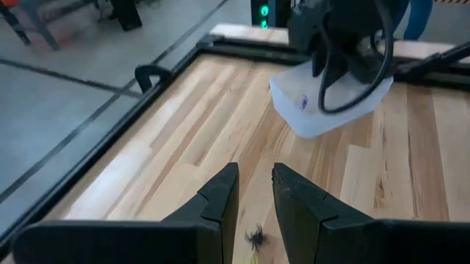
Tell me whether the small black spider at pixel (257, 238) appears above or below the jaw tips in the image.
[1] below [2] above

1

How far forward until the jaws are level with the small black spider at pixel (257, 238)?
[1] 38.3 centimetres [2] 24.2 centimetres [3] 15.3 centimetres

3

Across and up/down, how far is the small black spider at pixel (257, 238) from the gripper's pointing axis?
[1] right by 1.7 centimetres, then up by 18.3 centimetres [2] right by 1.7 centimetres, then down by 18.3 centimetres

2

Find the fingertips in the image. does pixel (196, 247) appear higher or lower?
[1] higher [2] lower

2

